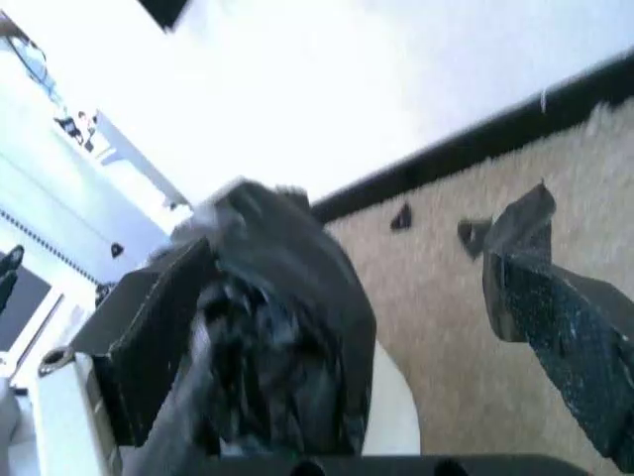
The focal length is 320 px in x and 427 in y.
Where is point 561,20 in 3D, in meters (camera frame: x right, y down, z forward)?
(0.282, -0.186, 0.361)

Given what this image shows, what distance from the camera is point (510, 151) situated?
18.43 inches

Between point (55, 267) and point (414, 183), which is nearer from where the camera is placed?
point (414, 183)

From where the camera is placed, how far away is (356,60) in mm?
479

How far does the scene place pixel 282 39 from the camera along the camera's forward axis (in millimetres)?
499

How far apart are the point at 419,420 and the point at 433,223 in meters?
0.235

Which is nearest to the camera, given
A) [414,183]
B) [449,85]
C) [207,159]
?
[449,85]

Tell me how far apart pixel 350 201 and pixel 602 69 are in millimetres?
406

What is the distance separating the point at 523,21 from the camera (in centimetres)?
37.4

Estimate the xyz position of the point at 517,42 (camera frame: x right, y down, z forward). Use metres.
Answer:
(0.250, -0.181, 0.390)

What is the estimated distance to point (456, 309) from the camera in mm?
414

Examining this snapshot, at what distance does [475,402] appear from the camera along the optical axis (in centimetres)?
34.6

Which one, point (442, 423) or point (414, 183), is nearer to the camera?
point (442, 423)

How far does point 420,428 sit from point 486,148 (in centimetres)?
32.1

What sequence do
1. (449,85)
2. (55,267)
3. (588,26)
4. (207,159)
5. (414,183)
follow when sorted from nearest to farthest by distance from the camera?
1. (588,26)
2. (449,85)
3. (414,183)
4. (207,159)
5. (55,267)

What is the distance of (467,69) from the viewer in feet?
1.411

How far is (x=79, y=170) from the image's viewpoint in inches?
49.85

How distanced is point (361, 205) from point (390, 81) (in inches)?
8.65

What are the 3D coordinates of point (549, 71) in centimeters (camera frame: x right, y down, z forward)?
(29.4, -15.7, 39.6)

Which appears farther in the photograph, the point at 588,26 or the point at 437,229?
the point at 437,229

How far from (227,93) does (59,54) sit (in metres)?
0.415

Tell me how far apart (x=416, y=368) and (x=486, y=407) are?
9.3 cm

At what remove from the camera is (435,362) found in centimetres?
39.9
